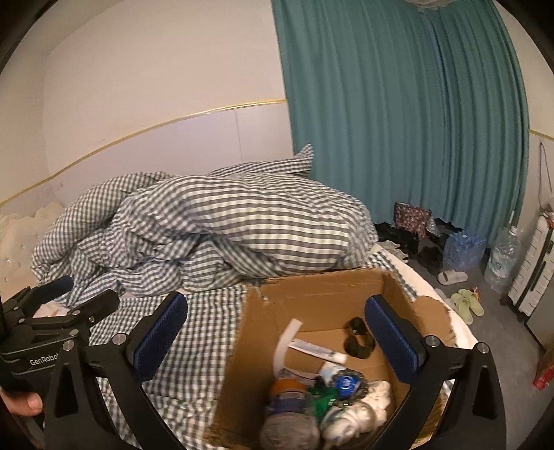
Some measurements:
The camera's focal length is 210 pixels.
Estimate depth: the cardboard box at (x=312, y=294).
The cardboard box at (x=312, y=294) sits about 14.6 inches away.
Which of the surface at (x=367, y=157) and the surface at (x=129, y=151) is the camera farther from?
It's the surface at (x=367, y=157).
Tell me whether the surface at (x=420, y=146) is closer to the camera than the surface at (x=201, y=204). (Y/N)
N.
camera to the surface at (x=422, y=84) distance pls
47.5 inches from the camera.
Give me the range from the camera to the surface at (x=439, y=234).
The surface at (x=439, y=234) sits about 61.7 inches away.
Depth of the surface at (x=255, y=72) from the viewer?
About 42.0 inches from the camera.
How distant is the cardboard box at (x=312, y=294) from the surface at (x=439, y=234)?
About 73.5 inches.
